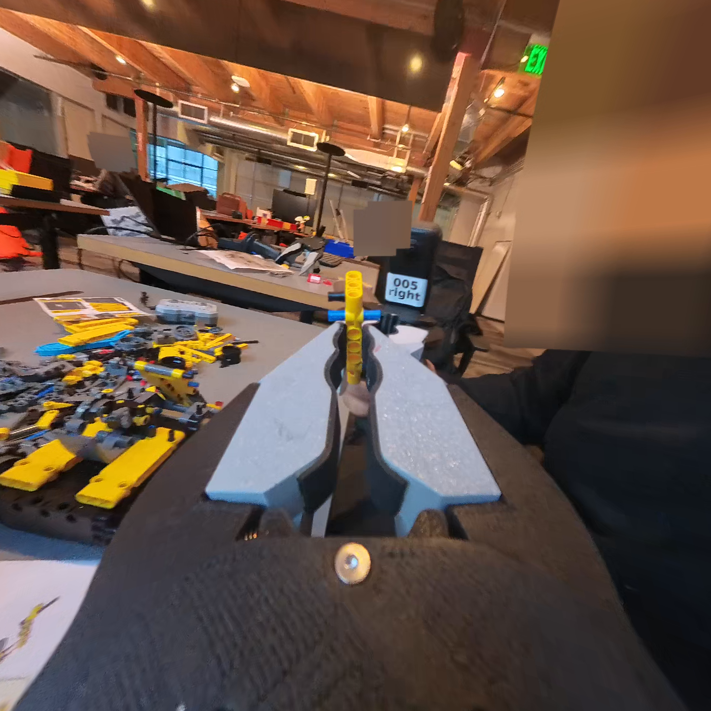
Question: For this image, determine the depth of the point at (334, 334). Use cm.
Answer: It's 12.0 centimeters away.

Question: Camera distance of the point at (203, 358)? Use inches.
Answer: The camera is 17.9 inches from the point at (203, 358).

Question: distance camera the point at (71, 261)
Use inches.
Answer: 116.1 inches, roughly.

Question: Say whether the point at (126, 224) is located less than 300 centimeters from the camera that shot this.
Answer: Yep.

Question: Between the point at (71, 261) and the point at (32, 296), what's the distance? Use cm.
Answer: That's roughly 338.8 centimeters.

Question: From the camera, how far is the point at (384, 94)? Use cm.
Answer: Close to 336.4 centimeters.

